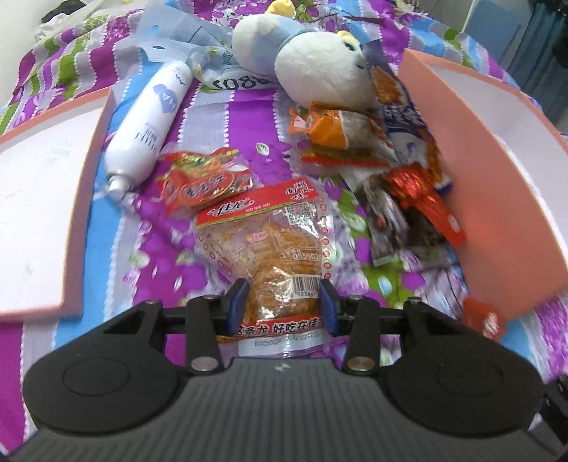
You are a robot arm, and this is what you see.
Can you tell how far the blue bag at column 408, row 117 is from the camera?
Around 21.4 centimetres.
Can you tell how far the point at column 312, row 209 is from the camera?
Around 19.1 centimetres.
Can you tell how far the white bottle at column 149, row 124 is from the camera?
Around 24.6 centimetres.
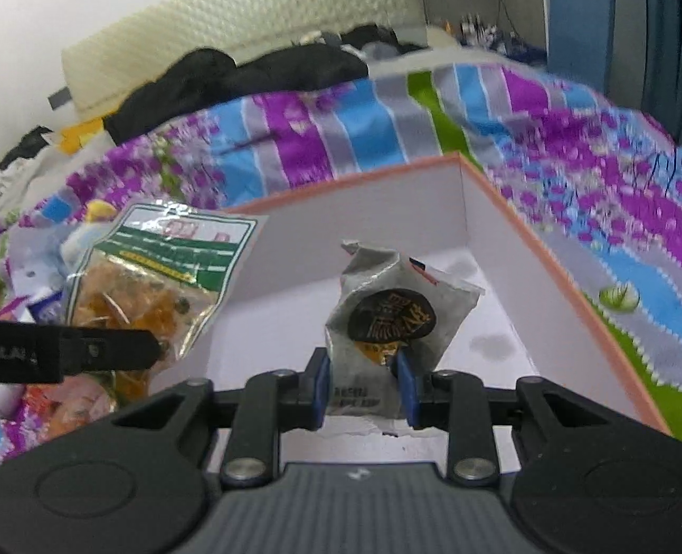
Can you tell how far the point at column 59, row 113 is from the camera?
Around 161.9 centimetres.
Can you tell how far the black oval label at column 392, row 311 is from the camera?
Around 14.7 centimetres.
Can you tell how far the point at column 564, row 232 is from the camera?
Around 40.6 centimetres.
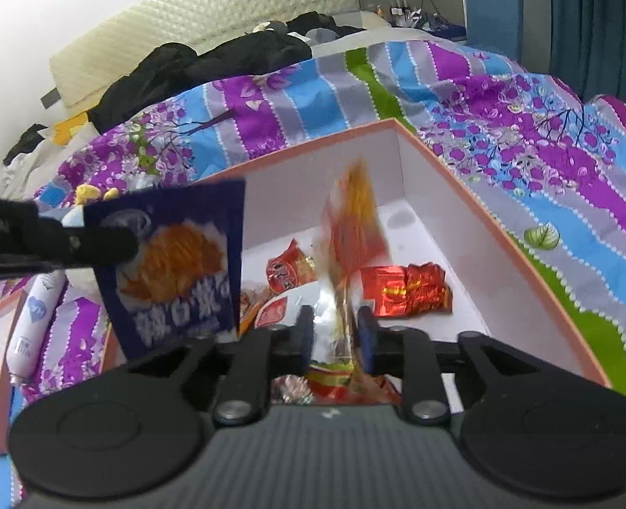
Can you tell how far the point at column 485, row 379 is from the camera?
Around 6.3 centimetres.
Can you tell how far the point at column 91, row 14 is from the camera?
Around 118.1 centimetres.
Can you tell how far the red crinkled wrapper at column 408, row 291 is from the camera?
Around 30.4 centimetres.
